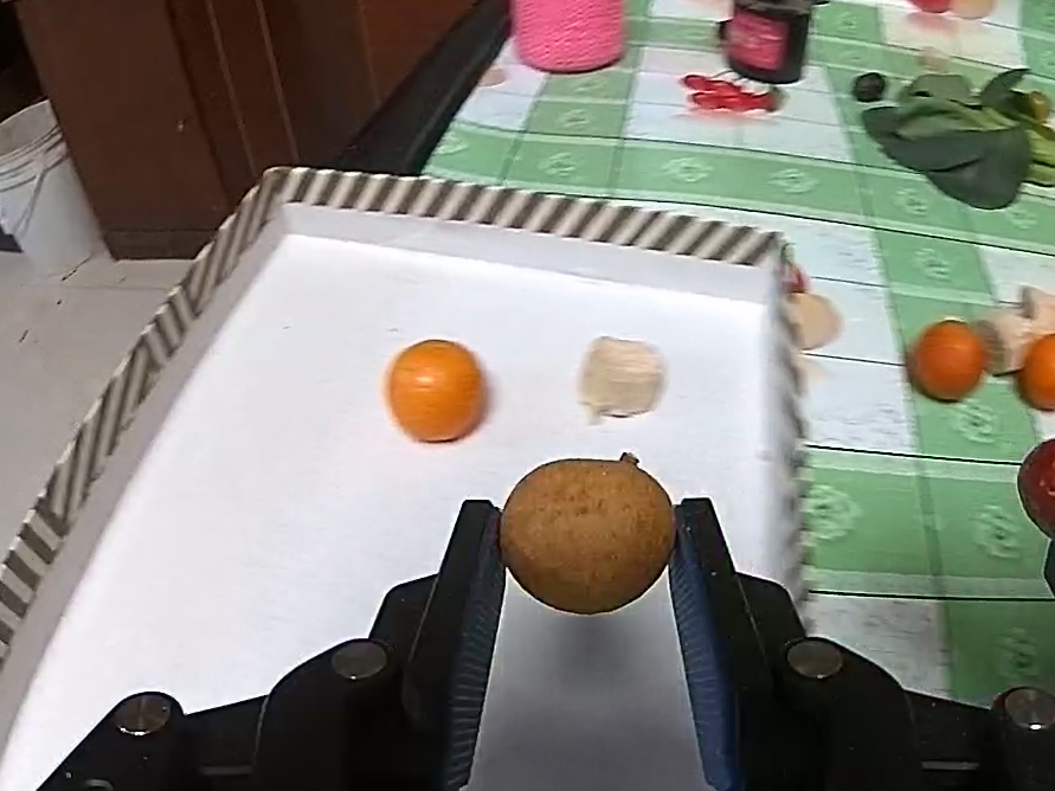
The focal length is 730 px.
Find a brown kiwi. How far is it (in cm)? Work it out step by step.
Position in the image: (583, 526)
Edges: (502, 543), (673, 528)
Apparent size = sqrt((673 - 502)^2 + (543 - 528)^2) = 172 px
Physical size ≈ 2.6 cm
Depth = focal length * physical size / apparent size = 730 * 2.6 / 172 = 11.0 cm
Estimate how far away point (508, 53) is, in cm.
49.4
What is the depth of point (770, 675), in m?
0.077
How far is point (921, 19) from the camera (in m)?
0.530
